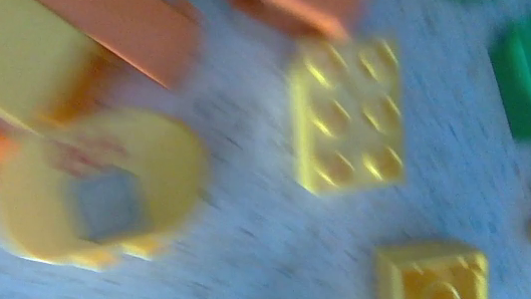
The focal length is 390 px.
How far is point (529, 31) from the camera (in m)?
0.13
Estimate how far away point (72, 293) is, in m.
0.15
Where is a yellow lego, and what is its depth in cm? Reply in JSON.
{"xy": [344, 86], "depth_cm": 12.4}
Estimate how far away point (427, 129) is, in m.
0.15
